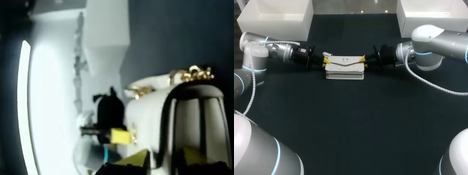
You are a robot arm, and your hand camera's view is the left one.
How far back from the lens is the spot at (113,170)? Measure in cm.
8.1 cm.

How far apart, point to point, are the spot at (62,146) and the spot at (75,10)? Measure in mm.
2683 mm.

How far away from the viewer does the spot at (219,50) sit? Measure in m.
0.102 m.

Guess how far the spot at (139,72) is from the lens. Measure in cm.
36.4 cm.

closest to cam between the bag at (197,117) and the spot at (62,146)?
The bag at (197,117).

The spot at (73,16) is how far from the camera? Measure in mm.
3180 mm.

